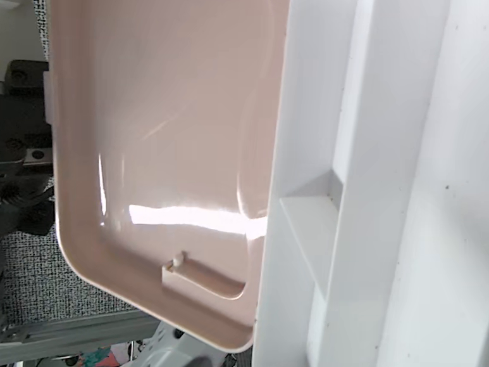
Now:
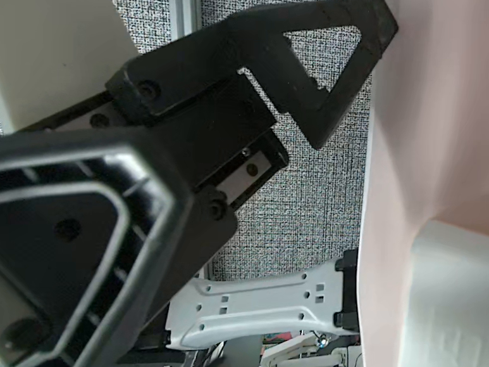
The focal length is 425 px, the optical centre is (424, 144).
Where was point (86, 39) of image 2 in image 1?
moved
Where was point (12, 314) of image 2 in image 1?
moved
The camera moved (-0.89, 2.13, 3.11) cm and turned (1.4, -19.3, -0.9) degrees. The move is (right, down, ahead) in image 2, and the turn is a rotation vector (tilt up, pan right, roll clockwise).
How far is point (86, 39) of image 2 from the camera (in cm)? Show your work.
Same point in image 1: it moved, so can't triangulate
Depth by eye ≈ 15.0 cm
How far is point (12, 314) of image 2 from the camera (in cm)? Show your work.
Same point in image 1: it moved, so can't triangulate
Depth by eye ≈ 10.4 cm
